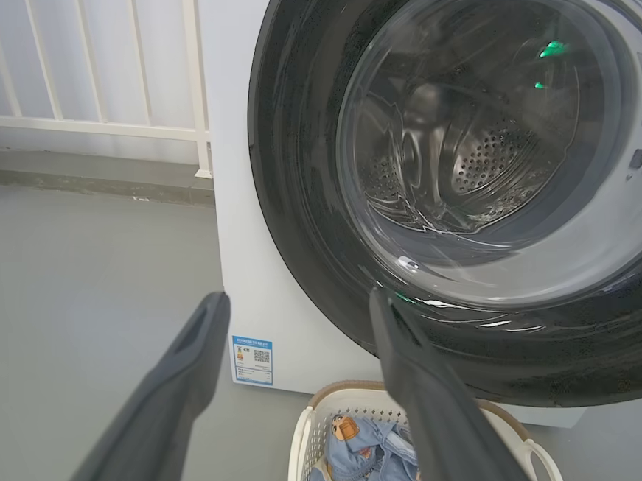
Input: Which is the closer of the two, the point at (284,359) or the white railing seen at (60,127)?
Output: point at (284,359)
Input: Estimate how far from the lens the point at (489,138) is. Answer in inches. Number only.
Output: 16.1
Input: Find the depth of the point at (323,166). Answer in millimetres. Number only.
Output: 392
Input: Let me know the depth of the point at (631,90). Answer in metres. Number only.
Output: 0.349
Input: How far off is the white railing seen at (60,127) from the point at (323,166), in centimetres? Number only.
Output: 116.5
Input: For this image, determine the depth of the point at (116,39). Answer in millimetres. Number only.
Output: 1010
